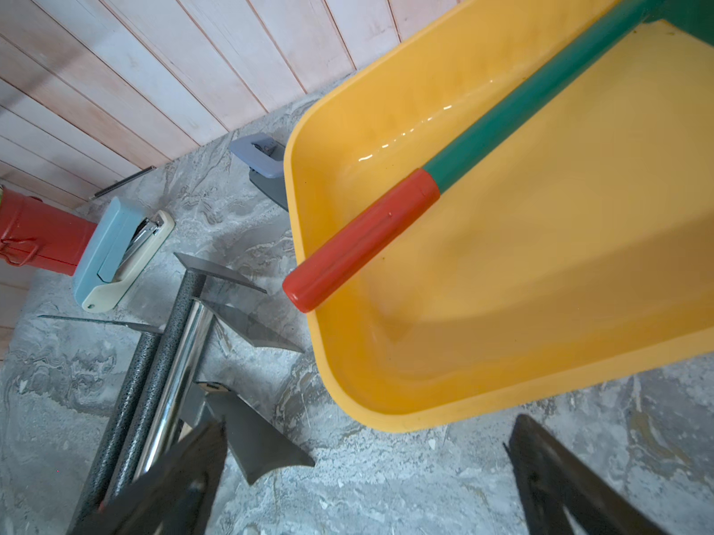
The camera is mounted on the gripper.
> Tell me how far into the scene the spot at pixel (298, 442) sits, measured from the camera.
Maybe 0.253 metres.
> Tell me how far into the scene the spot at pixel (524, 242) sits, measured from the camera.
Maybe 0.218 metres.
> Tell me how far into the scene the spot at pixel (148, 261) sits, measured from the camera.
Maybe 0.429 metres.
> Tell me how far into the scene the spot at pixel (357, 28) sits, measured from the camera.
Maybe 0.359 metres.
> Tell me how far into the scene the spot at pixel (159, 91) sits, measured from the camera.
Maybe 0.429 metres.
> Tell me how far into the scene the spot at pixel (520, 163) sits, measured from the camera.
Maybe 0.237 metres.
